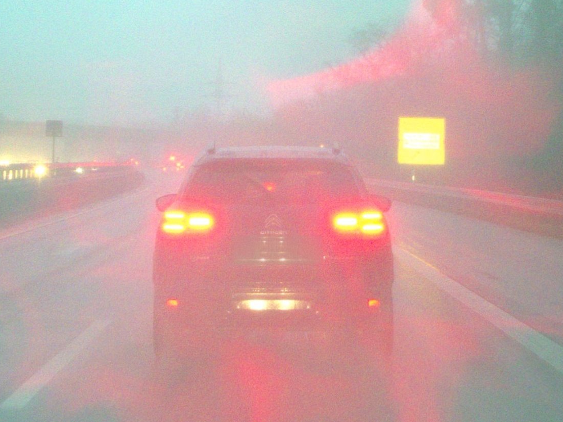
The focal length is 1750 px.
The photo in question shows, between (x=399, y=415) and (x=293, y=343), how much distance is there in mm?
864

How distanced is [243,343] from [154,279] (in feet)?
2.44

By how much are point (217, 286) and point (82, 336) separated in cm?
98

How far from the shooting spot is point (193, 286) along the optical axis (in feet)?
39.1

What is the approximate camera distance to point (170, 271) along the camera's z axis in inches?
469

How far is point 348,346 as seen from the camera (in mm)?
11679

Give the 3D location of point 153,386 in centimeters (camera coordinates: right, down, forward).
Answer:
(-86, 118, 1188)

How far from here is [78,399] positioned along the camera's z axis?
38.3ft

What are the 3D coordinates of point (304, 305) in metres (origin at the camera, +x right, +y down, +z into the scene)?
(0.16, 0.63, 11.83)

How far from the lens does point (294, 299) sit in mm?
11837

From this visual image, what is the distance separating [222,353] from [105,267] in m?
0.99

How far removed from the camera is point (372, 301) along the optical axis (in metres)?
11.9

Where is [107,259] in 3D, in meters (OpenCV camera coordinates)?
(-1.19, 0.33, 11.99)

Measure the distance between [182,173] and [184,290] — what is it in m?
0.80

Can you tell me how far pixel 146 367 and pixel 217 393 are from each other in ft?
1.65

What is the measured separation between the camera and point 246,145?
11.8 metres

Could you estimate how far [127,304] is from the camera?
38.6ft

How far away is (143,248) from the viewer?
11862mm
